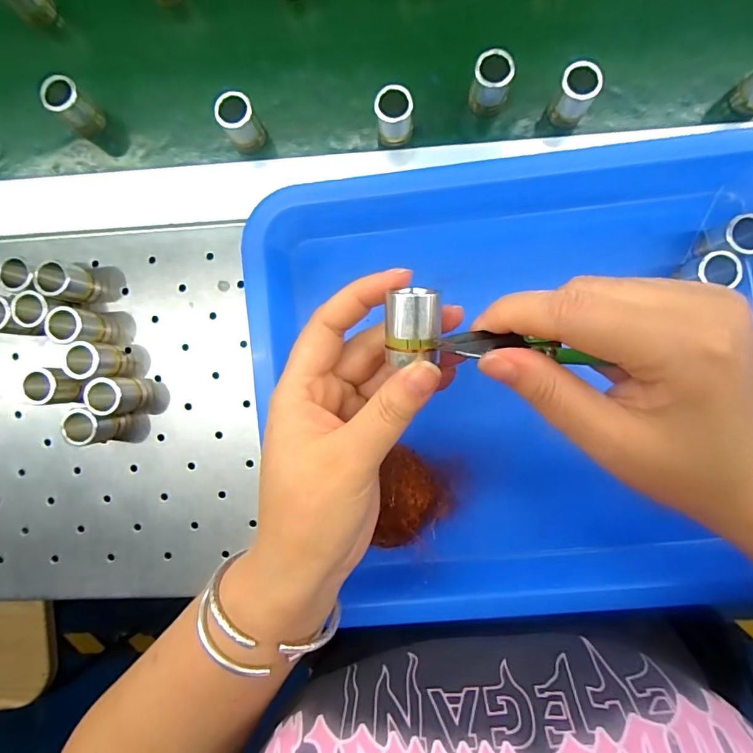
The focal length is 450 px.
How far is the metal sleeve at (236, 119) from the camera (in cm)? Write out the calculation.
Edges: (223, 92), (254, 154)
Physical span ≈ 4.4 cm
Span in pixels = sqrt((254 - 223)^2 + (154 - 92)^2) = 69 px
Depth = focal length * physical span / span in pixels = 450 * 4.4 / 69 = 28.7 cm
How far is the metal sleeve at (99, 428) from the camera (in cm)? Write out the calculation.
Edges: (62, 422), (126, 432)
Physical span ≈ 4.1 cm
Span in pixels = sqrt((126 - 62)^2 + (432 - 422)^2) = 65 px
Depth = focal length * physical span / span in pixels = 450 * 4.1 / 65 = 28.4 cm
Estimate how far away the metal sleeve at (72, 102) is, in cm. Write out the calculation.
Edges: (44, 78), (97, 134)
Physical span ≈ 5.0 cm
Span in pixels = sqrt((97 - 44)^2 + (134 - 78)^2) = 77 px
Depth = focal length * physical span / span in pixels = 450 * 5.0 / 77 = 29.2 cm
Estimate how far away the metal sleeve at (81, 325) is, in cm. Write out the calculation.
Edges: (43, 327), (117, 327)
Physical span ≈ 4.7 cm
Span in pixels = 117 - 43 = 74 px
Depth = focal length * physical span / span in pixels = 450 * 4.7 / 74 = 28.6 cm
